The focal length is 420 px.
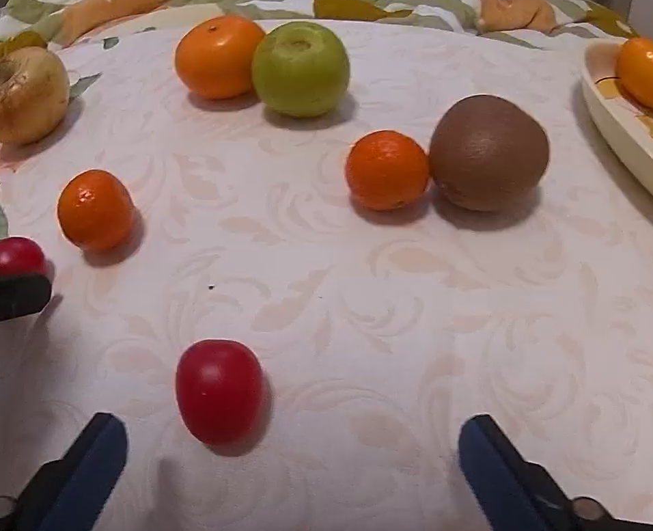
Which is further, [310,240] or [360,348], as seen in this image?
[310,240]

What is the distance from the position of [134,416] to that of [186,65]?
187mm

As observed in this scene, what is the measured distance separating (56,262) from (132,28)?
0.667m

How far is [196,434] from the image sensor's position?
121mm

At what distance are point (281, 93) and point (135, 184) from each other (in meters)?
0.089

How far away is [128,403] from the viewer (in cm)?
14.0

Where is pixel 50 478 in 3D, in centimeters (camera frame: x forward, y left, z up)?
(6.6, 5.8, -4.4)

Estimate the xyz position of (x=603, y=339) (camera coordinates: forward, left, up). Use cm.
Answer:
(14.9, -11.9, -2.8)

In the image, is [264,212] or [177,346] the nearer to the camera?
[177,346]

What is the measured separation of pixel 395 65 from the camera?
0.255 meters

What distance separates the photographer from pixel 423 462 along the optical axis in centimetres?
12.7

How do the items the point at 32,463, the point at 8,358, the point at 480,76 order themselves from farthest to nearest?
the point at 480,76
the point at 8,358
the point at 32,463

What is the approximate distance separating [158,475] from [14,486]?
7.1 centimetres

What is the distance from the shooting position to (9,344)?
0.502 feet

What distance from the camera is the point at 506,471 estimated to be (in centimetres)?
8.2

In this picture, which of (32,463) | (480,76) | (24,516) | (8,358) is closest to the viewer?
(24,516)

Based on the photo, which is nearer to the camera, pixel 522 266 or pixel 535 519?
pixel 535 519

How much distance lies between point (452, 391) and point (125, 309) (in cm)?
13.5

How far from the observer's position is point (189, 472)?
0.414 ft

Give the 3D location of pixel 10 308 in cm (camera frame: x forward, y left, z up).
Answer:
(13.6, 12.9, -1.5)

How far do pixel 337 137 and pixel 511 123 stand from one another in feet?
0.296

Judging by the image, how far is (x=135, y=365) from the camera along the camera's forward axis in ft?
0.486

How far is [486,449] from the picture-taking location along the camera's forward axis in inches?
3.70
